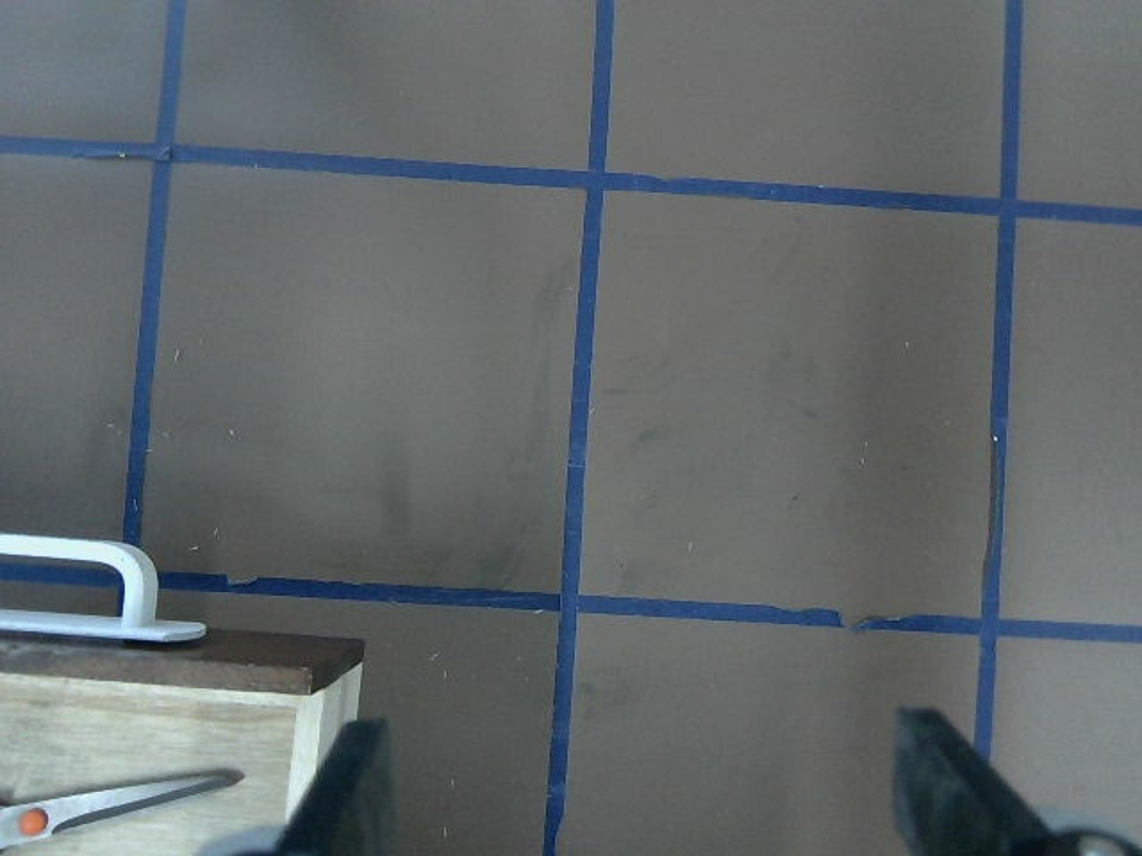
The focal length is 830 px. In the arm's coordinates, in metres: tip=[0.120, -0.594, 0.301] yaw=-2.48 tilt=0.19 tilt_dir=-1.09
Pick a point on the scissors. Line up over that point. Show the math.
Scissors: pixel (29, 821)
Going straight down, the gripper lands at: (585, 578)
Gap right in the picture ≈ -0.229 m
Gap up in the picture ≈ -0.079 m
Picture right, in the arm's axes = (cos(yaw), sin(yaw)) = (cos(-2.48), sin(-2.48)) = (-0.789, -0.614)
Picture up, in the arm's axes = (-sin(yaw), cos(yaw)) = (0.614, -0.789)
Move = gap right · picture right + gap up · picture up = -0.229 · (-0.789, -0.614) + (-0.079) · (0.614, -0.789) = (0.132, 0.203) m
New position = tip + move = (0.120, -0.594) + (0.132, 0.203) = (0.252, -0.391) m
Length of the move = √(0.132² + 0.203²) = 0.242 m
Already lined up (within 0.02 m)? 0.242 ≥ 0.02, so no
